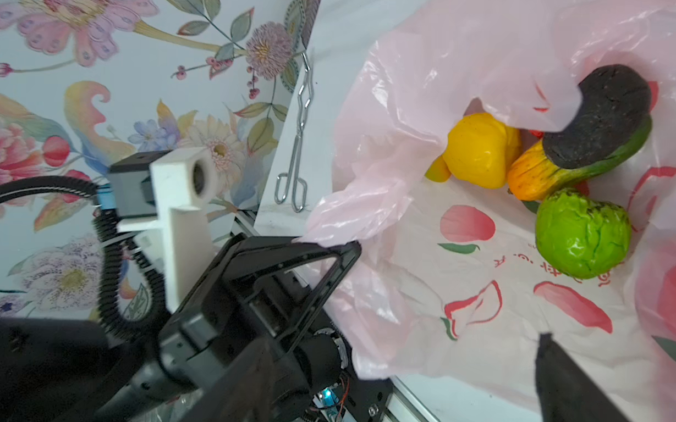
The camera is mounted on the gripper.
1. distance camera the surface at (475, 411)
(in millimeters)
Approximately 409 mm.
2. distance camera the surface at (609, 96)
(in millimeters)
Approximately 235 mm.
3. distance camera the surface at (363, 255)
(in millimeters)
Approximately 254 mm.
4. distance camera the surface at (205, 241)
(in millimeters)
Approximately 251 mm.
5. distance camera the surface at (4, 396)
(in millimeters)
Approximately 220 mm.
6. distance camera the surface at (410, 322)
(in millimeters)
Approximately 241 mm.
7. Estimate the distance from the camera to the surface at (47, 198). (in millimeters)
About 555 mm.
